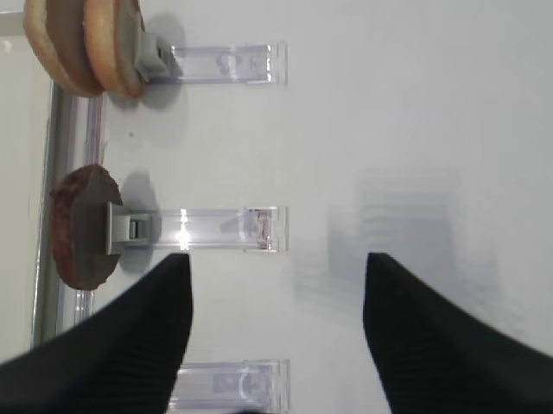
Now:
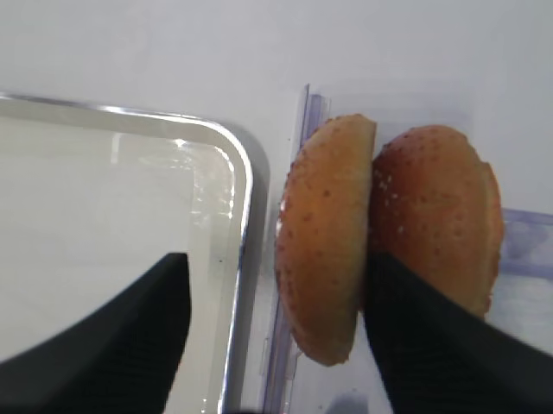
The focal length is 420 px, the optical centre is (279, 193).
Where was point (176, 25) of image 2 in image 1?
out of view
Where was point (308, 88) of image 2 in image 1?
out of view
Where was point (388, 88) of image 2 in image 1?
out of view
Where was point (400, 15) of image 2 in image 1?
out of view
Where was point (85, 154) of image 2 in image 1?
out of view
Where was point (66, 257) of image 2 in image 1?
out of view
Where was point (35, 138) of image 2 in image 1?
out of view
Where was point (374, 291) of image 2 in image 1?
on the gripper
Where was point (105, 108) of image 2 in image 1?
out of view
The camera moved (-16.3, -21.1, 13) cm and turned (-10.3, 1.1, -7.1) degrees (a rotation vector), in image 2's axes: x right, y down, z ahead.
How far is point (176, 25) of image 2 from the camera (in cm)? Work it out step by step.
In image 1: out of view, so can't triangulate
Estimated depth ≈ 21.9 cm
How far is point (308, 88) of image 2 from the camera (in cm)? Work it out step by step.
In image 1: out of view, so can't triangulate
Estimated depth ≈ 22.1 cm
